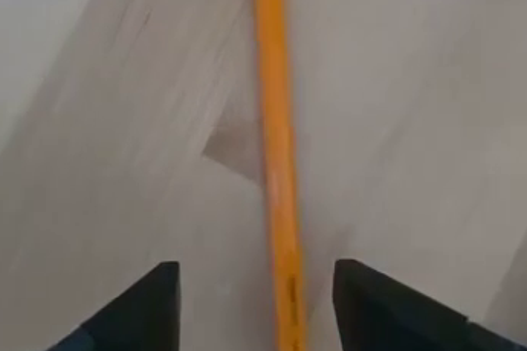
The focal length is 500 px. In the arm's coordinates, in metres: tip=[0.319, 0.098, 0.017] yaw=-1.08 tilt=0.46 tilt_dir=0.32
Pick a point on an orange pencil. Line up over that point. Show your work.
Orange pencil: pixel (275, 162)
Where the gripper would land: (243, 282)
Gap right in the image ≈ 0.008 m
Gap up in the image ≈ 0.033 m
Image right, in the arm's axes = (cos(yaw), sin(yaw)) = (cos(-1.08), sin(-1.08)) = (0.471, -0.882)
Image up, in the arm's axes = (-sin(yaw), cos(yaw)) = (0.882, 0.471)
Move = gap right × image right + gap up × image up = 0.008 × (0.471, -0.882) + 0.033 × (0.882, 0.471) = (0.033, 0.008) m
Target = tip + move = (0.319, 0.098) + (0.033, 0.008) = (0.352, 0.106) m
Distance to move = √(0.033² + 0.008²) = 0.034 m
Already lined up (within 0.02 m)? 0.034 ≥ 0.02, so no
